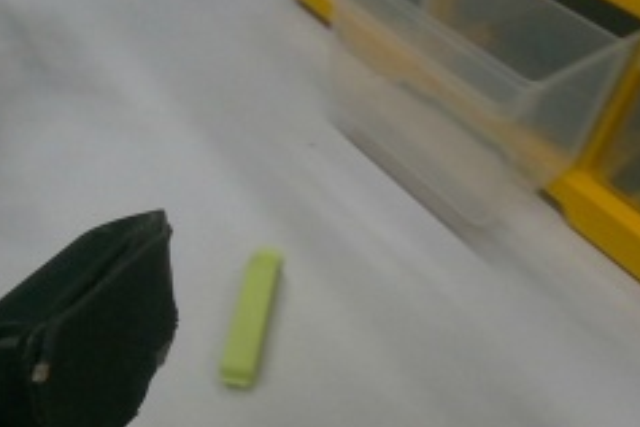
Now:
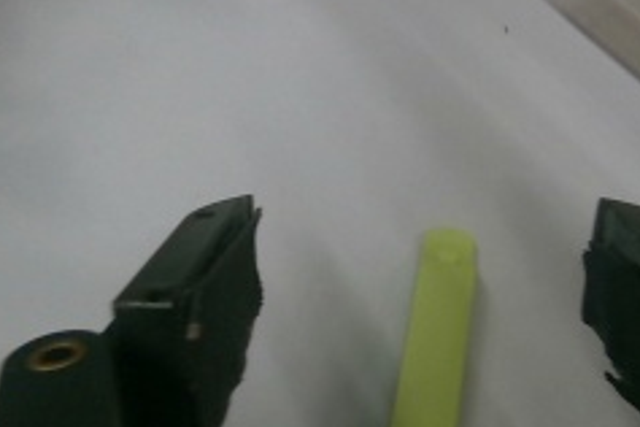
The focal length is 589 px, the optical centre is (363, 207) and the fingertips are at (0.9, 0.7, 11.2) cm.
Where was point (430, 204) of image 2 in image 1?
[259, 237]
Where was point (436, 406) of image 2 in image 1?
[249, 328]
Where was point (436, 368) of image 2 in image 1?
[251, 311]
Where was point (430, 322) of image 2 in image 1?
[251, 290]
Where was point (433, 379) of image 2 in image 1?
[249, 316]
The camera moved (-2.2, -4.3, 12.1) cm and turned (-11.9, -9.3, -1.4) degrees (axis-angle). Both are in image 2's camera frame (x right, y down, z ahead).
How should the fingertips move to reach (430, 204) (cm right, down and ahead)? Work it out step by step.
Match in image 1: (259, 237)
Lens distortion: small
With the camera's turn undone = (259, 237) rotated by (11.9, 9.3, 1.4) degrees = (356, 113)
Shift in y = 113 - 204 = -91 px
Pixels from centre = 113 - 207 = -94 px
Depth = (focal length · move down - pixels from centre · move ahead) / shift = (589 · (-4.3) - (-94) · 12.1) / (-91) = (-2532.7 - (-1137.4)) / (-91) = -1395.3 / (-91) = 15.3 cm
Right of the camera = (x - centre x) · depth / focal length = (430 - 363) · 15.3 / 589 = 1.7 cm
Down from the camera = (y - centre y) · depth / focal length = (204 - 207) · 15.3 / 589 = -0.1 cm
Offset = (right, down, depth) - fingertips = (1.7, -0.1, 15.3) - (0.9, 0.7, 11.2) = (0.8, -0.8, 4.1) cm
Between the fingers? no
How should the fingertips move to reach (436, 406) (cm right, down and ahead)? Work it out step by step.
Match in image 1: (249, 328)
Lens distortion: small
With the camera's turn undone = (249, 328) rotated by (11.9, 9.3, 1.4) degrees = (346, 201)
Shift in y = 201 - 406 = -205 px
Pixels from centre = 201 - 207 = -6 px
Depth = (focal length · move down - pixels from centre · move ahead) / shift = (589 · (-4.3) - (-6) · 12.1) / (-205) = (-2532.7 - (-72.6)) / (-205) = -2460.1 / (-205) = 12.0 cm
Right of the camera = (x - centre x) · depth / focal length = (436 - 363) · 12.0 / 589 = 1.5 cm
Down from the camera = (y - centre y) · depth / focal length = (406 - 207) · 12.0 / 589 = 4.1 cm
Offset = (right, down, depth) - fingertips = (1.5, 4.1, 12.0) - (0.9, 0.7, 11.2) = (0.6, 3.4, 0.8) cm
Between the fingers? no
